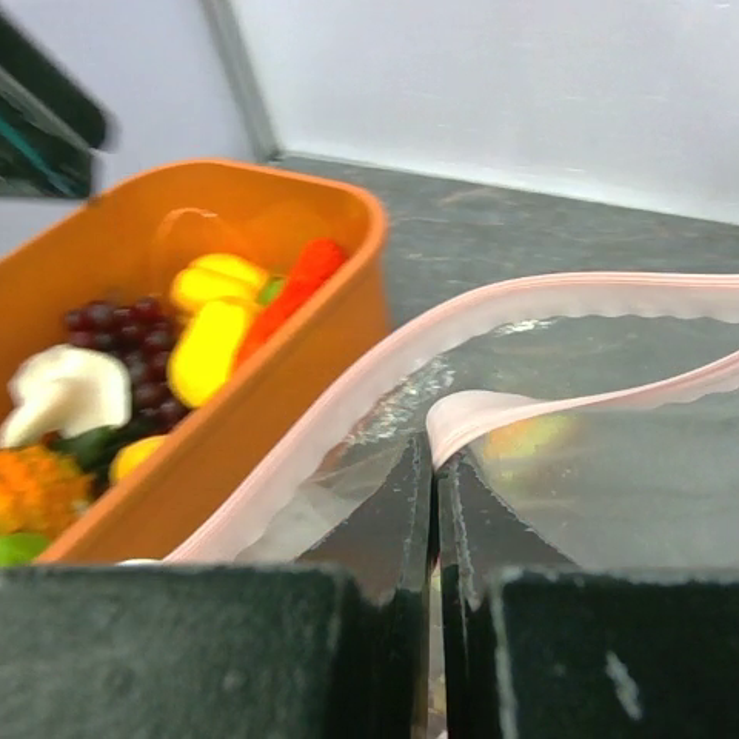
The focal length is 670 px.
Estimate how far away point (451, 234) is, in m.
0.733
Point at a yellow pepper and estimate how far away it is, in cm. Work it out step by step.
Location: (199, 368)
Edge pixels: (184, 404), (226, 301)
Apparent span = √((226 - 184)² + (404 - 301)²) = 111 px
Physical span ≈ 8.3 cm
Distance from the camera = focal length · physical span / apparent span = 670 · 8.3 / 111 = 50.1 cm
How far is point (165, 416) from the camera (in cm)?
50.4
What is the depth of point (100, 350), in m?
0.526
